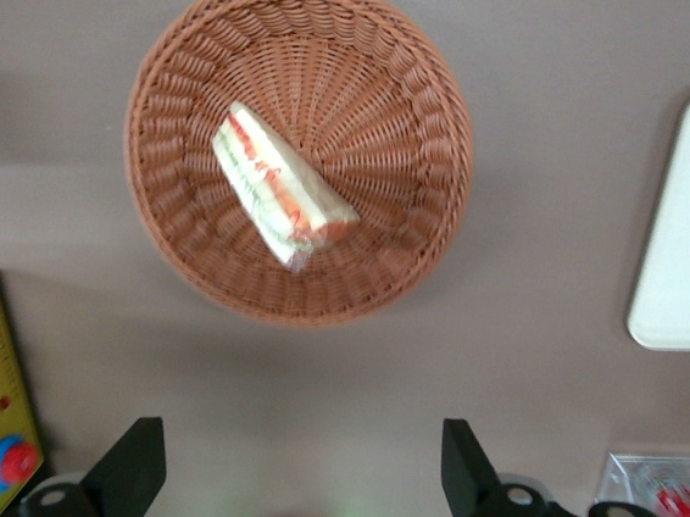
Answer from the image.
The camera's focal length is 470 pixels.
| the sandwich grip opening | 6 centimetres |
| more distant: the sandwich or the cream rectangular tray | The cream rectangular tray |
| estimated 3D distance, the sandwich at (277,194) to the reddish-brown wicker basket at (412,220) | 14 centimetres |
